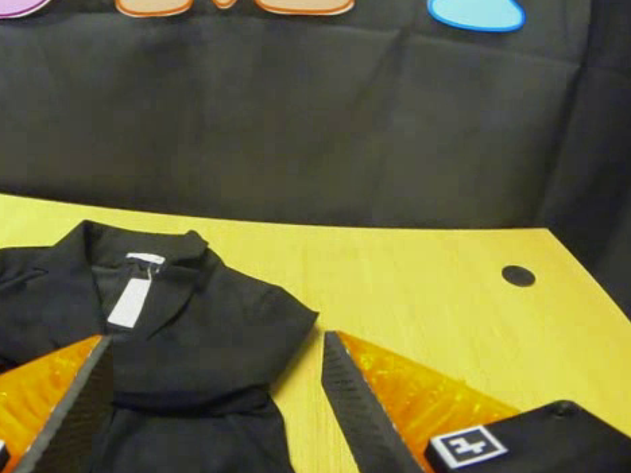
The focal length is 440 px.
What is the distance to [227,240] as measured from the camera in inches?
24.50

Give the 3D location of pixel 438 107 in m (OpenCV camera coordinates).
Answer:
(0.207, -0.227, 0.674)

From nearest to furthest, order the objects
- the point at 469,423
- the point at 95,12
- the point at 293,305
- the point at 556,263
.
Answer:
1. the point at 469,423
2. the point at 293,305
3. the point at 95,12
4. the point at 556,263

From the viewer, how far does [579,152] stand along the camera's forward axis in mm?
744

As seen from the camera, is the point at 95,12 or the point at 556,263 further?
the point at 556,263

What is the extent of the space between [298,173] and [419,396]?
626mm

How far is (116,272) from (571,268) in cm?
67.8

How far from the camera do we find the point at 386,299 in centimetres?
53.7

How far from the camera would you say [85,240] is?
527mm

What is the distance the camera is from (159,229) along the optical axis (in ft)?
2.061

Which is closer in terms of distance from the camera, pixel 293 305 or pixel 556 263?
pixel 293 305

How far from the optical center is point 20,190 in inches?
26.88

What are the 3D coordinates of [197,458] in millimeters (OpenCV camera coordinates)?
(-78, 199, 298)

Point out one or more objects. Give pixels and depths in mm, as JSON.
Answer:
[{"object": "yellow table", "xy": [437, 305], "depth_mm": 537}, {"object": "black buttoned jacket", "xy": [181, 332], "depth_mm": 435}]

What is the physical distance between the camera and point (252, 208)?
2.434 ft

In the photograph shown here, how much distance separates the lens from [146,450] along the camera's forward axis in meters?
0.295

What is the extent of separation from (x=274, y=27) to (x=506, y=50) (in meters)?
0.385

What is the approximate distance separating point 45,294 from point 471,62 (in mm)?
713
